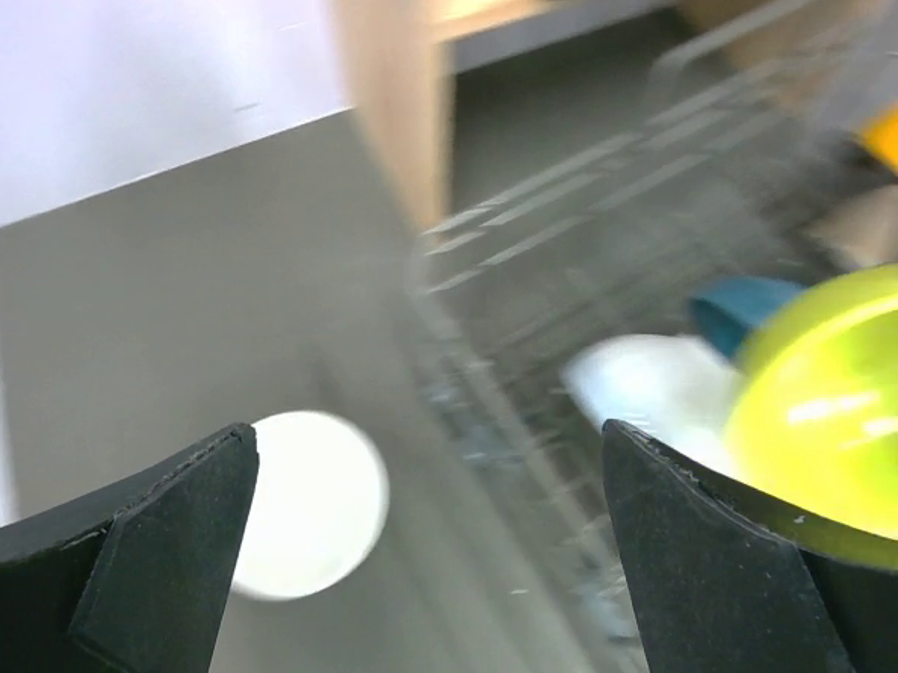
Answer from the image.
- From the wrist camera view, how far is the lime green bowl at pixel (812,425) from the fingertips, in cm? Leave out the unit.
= 14.7
